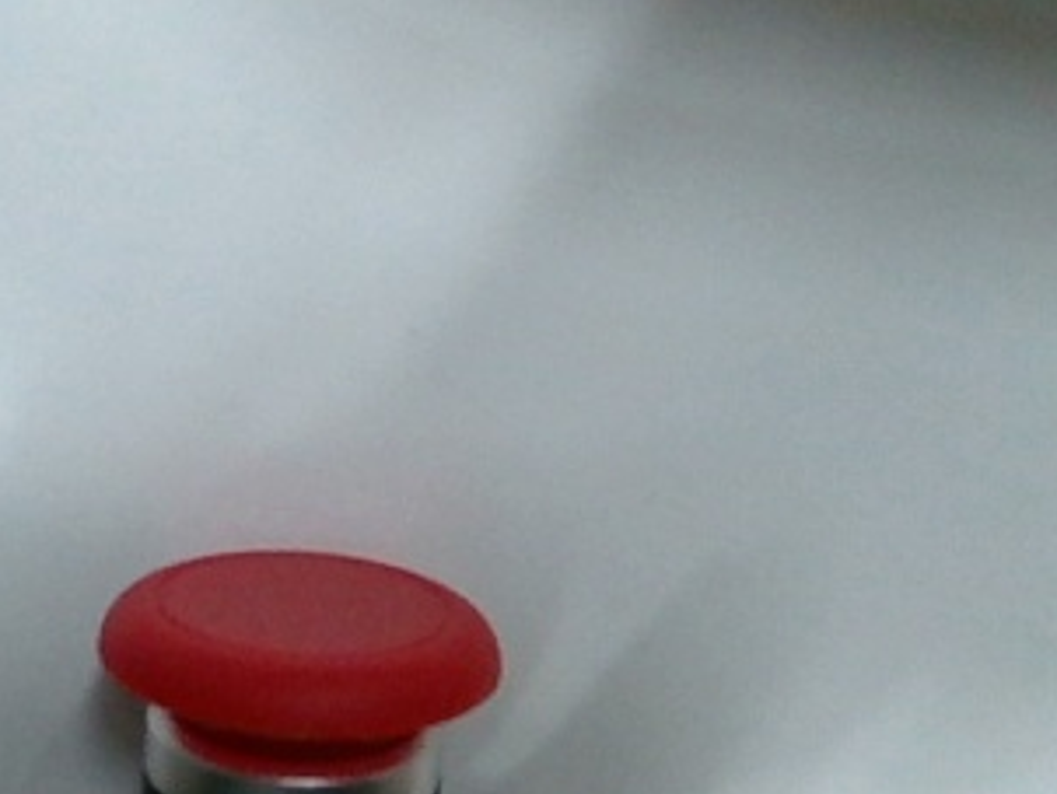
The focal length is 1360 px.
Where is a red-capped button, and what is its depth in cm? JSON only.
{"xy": [271, 648], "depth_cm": 12.8}
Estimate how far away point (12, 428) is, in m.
0.15
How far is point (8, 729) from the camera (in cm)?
15.6
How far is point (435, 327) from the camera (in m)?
0.15
